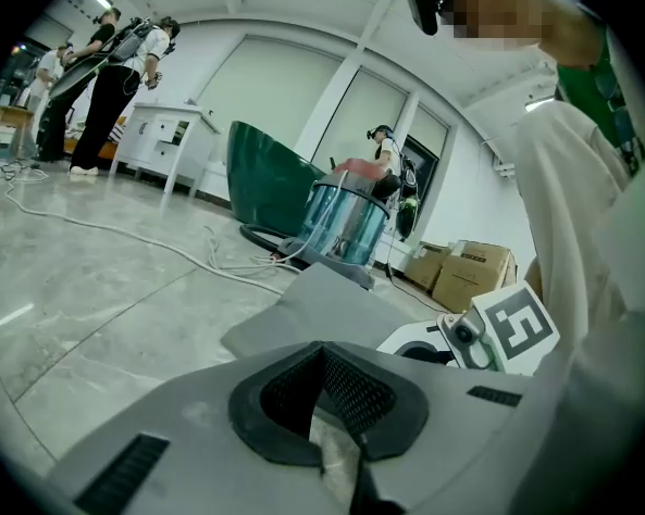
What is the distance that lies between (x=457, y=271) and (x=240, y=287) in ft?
5.450

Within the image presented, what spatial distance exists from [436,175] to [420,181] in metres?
0.272

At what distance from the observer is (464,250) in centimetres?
124.1

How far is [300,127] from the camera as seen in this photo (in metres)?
1.628

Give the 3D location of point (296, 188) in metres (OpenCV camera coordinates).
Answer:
(-0.174, -0.466, 1.054)

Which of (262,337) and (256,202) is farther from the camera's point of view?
(256,202)

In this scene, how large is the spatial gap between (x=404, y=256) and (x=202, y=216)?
208.5cm

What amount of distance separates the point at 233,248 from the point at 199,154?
1.536 meters

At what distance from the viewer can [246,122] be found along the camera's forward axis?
1.510 metres

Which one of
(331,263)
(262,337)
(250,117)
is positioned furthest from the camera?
(250,117)

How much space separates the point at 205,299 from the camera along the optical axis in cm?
22.0

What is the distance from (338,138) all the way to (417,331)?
2.207 meters

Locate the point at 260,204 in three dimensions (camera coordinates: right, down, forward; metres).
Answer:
(-0.417, -0.359, 1.046)

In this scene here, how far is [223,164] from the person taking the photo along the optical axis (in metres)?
1.469

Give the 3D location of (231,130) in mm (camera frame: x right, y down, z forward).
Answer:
(-633, -894, 899)

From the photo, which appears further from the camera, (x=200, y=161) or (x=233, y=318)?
(x=200, y=161)

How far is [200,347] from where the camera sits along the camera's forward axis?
0.468 ft

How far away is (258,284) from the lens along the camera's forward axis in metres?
0.333

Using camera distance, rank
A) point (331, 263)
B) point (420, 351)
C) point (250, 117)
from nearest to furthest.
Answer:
1. point (420, 351)
2. point (331, 263)
3. point (250, 117)

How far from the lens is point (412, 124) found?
179.1cm

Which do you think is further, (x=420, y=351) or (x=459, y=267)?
(x=459, y=267)

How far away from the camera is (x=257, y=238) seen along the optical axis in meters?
0.679

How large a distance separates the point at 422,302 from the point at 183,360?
4.136 ft
